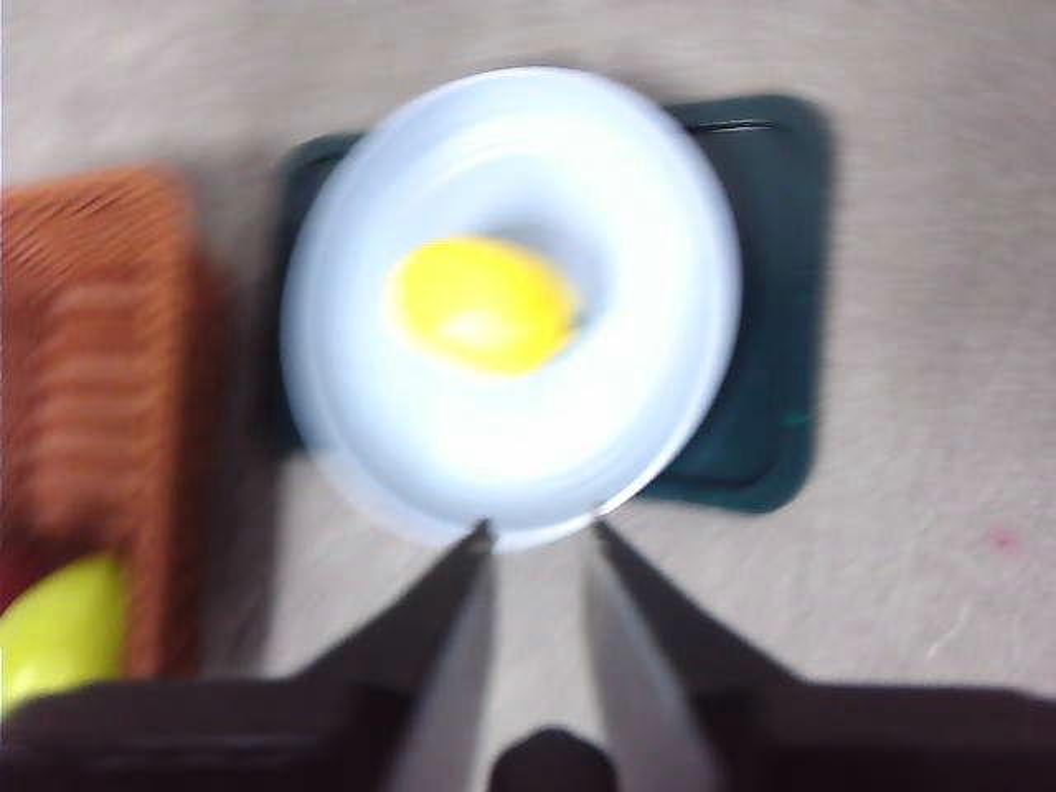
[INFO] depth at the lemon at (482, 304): 26.7 centimetres
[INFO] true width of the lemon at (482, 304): 4.9 centimetres
